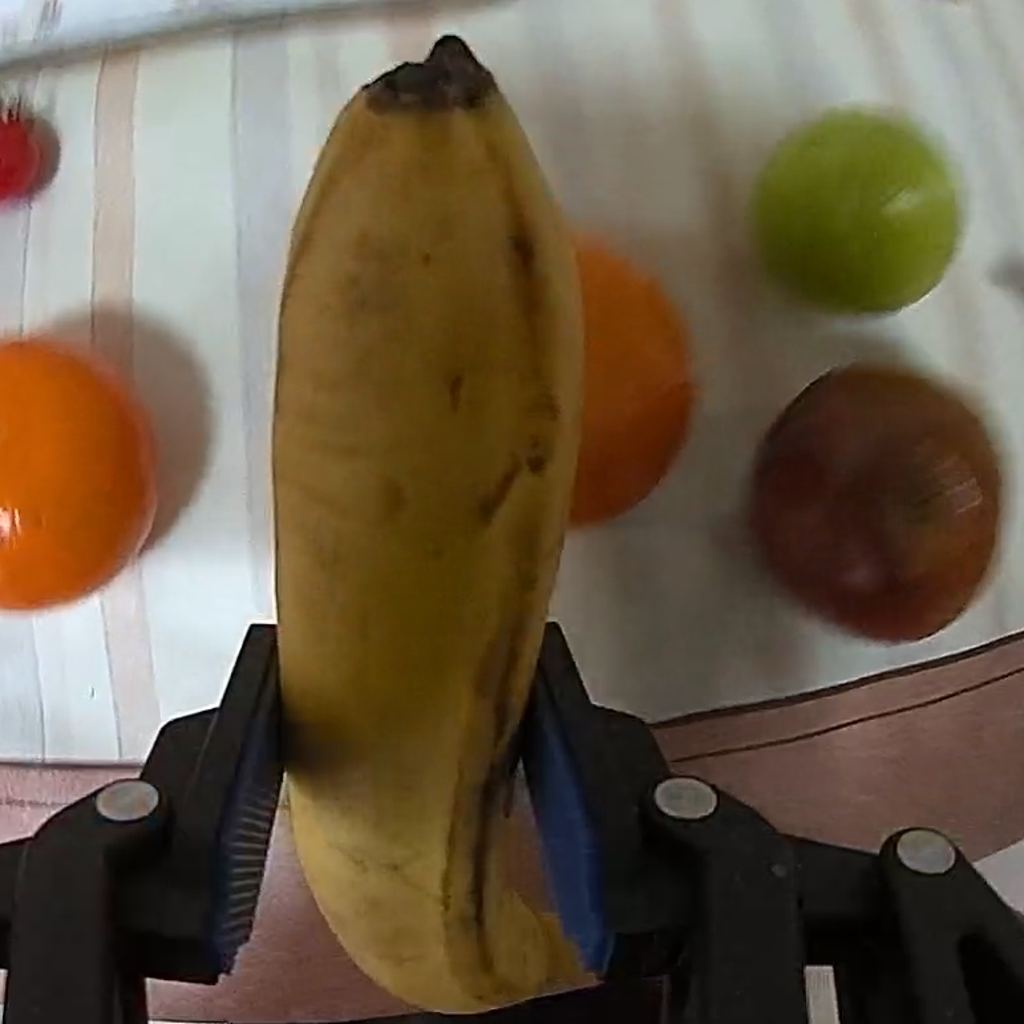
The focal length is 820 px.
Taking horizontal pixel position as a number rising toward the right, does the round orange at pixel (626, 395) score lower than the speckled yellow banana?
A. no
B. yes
A
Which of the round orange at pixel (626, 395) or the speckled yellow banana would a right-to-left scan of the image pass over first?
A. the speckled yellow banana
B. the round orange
B
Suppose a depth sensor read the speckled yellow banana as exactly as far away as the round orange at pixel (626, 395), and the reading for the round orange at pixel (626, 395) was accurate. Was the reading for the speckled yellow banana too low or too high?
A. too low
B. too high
B
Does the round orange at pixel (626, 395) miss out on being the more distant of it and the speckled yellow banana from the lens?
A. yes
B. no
B
